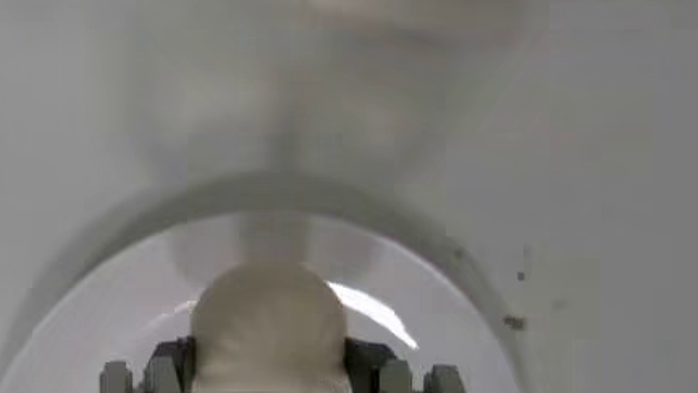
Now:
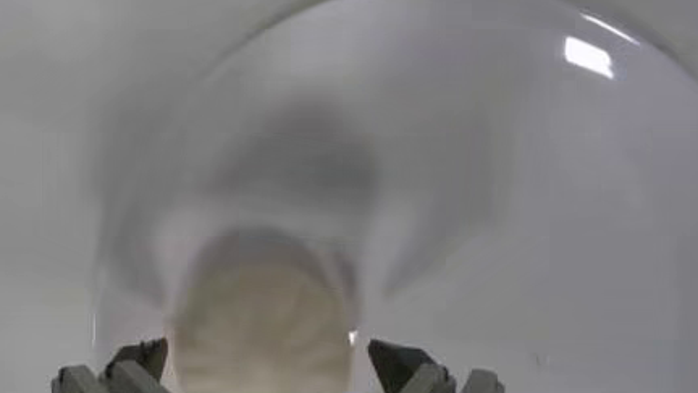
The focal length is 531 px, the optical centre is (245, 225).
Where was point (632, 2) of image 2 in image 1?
[439, 214]
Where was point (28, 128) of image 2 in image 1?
out of view
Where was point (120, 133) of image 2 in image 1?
[10, 304]
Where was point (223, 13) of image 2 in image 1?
[105, 206]
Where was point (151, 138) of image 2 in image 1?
[37, 310]
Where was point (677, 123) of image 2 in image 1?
[459, 324]
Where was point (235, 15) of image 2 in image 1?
[115, 208]
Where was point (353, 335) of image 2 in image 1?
out of view
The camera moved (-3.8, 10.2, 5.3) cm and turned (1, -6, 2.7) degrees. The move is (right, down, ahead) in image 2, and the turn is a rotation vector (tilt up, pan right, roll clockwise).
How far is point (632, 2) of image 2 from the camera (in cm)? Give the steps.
Match in image 1: (439, 214)
Lens distortion: small
Corrected for the turn = (439, 214) rotated by (-1, 6, -2.7) degrees = (504, 212)
Shift in y = 212 - 2 = 210 px
Pixels from centre = 212 - 225 = -13 px
Depth = (focal length · move down - pixels from centre · move ahead) / shift = (531 · 10.2 - (-13) · 5.3) / 210 = (5416.2 - (-68.9)) / 210 = 5485.1 / 210 = 26.1 cm
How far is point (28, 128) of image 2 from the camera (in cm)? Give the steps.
Match in image 1: out of view, so can't triangulate
Depth by eye ≈ 26.4 cm
